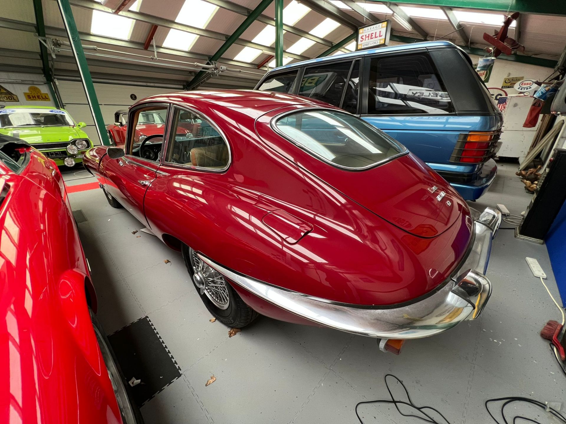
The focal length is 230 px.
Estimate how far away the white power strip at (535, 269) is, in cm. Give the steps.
Opposite edges: (528, 257), (542, 278)
True span ≈ 23.1 cm
Span in the image = √((542 - 528)² + (278 - 257)²) = 25 px
Depth = focal length · true span / span in the image = 230 · 23.1 / 25 = 212.5 cm
